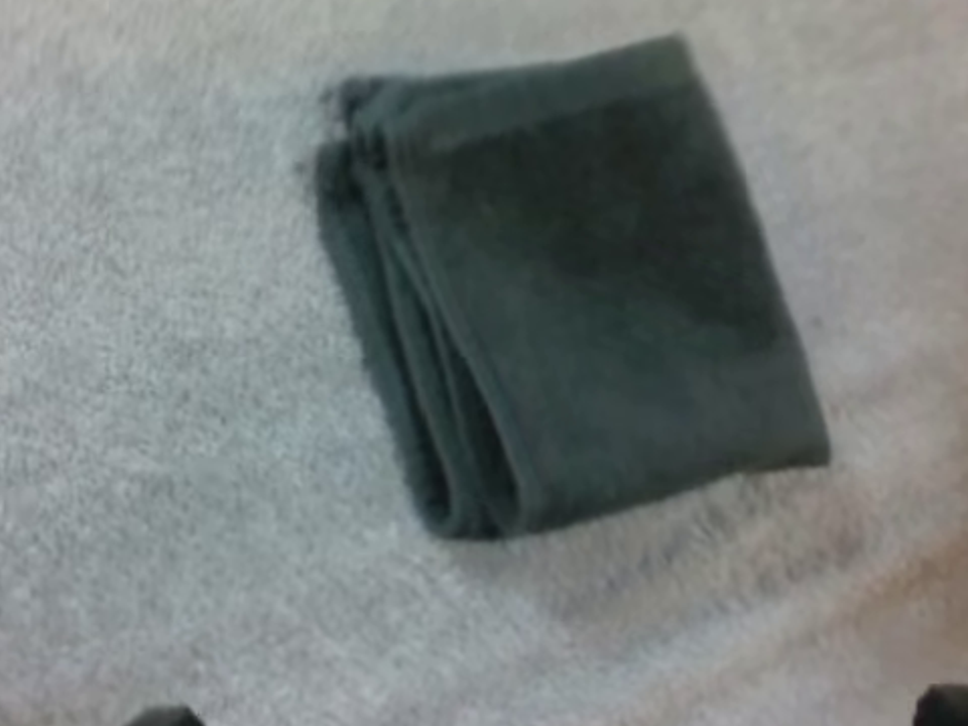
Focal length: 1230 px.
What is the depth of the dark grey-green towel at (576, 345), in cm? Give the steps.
Real size ≈ 14.7 cm
Opposite edges: (511, 70), (616, 509)
Apparent size = sqrt((616 - 511)^2 + (509 - 70)^2) = 451 px
Distance from the camera = focal length * real size / apparent size = 1230 * 14.7 / 451 = 40.1 cm
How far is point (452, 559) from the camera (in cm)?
34.9
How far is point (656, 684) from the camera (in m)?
0.374
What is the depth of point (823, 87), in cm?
50.3
